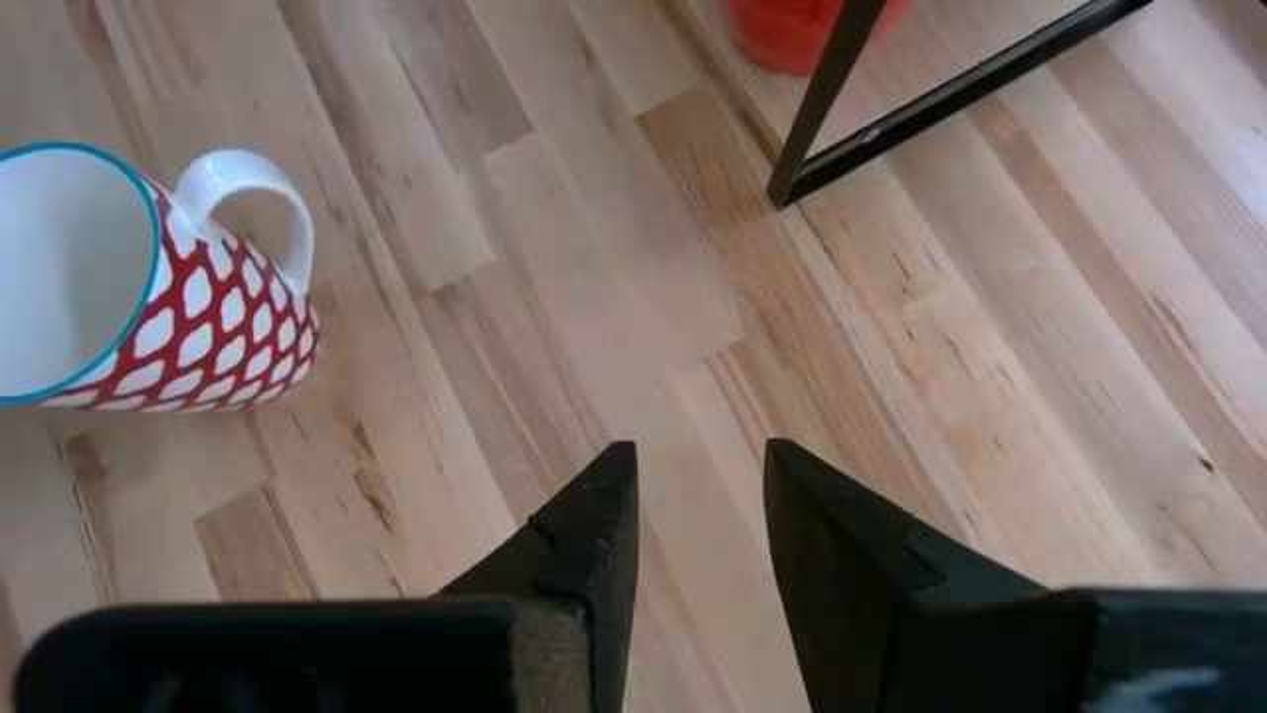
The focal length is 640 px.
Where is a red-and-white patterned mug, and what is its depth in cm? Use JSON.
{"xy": [161, 323], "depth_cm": 19.8}
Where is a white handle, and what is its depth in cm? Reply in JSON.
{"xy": [230, 171], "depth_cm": 21.2}
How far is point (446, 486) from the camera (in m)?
0.281
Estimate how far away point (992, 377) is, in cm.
27.2
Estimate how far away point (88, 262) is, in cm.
23.0
